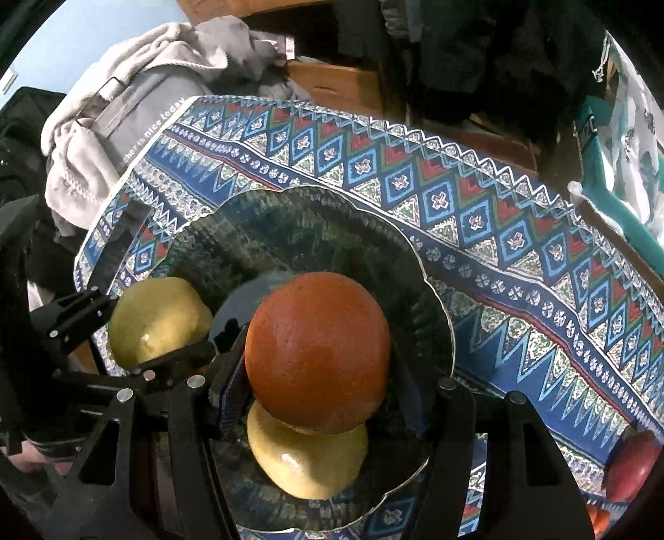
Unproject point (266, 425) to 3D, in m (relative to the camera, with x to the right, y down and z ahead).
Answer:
(-0.028, 0.079, 0.110)

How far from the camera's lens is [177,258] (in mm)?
205

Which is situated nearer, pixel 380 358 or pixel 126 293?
pixel 380 358

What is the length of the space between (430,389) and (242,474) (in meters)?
0.180

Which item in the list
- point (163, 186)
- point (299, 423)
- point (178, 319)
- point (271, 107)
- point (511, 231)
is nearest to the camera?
point (299, 423)

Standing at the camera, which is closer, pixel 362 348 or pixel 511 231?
pixel 362 348

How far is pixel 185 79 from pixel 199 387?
1.679 ft

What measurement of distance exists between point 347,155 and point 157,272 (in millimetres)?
201

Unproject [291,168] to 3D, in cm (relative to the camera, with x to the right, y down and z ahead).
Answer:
(-3.0, -9.9, 23.9)

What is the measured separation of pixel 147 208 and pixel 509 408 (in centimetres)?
40.0

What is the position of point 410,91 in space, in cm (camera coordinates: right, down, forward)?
(24.0, -47.8, 53.9)

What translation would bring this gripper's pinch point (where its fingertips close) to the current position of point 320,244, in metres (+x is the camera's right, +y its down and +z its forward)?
(-0.002, -0.056, 0.078)

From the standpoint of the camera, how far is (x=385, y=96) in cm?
53.8

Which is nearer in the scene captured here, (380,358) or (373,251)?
(380,358)

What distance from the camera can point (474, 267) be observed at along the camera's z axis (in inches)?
6.31

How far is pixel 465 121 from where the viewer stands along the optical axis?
1.626ft

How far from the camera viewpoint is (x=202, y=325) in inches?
5.68

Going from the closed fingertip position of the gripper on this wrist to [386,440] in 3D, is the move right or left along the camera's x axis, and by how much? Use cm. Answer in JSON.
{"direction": "right", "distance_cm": 3.5}

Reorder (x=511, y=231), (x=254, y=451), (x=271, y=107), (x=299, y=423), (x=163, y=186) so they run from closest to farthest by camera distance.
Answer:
(x=299, y=423), (x=254, y=451), (x=511, y=231), (x=271, y=107), (x=163, y=186)

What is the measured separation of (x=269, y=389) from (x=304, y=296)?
0.113 feet

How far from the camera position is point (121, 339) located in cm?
11.7

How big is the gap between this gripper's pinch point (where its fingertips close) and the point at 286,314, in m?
0.053

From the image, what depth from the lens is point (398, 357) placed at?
0.089 meters

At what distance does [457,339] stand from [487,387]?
0.039m

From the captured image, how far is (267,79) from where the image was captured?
0.588 meters

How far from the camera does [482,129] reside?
475mm

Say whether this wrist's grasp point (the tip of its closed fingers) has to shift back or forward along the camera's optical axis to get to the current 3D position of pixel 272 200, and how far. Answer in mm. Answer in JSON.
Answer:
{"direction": "forward", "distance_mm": 51}
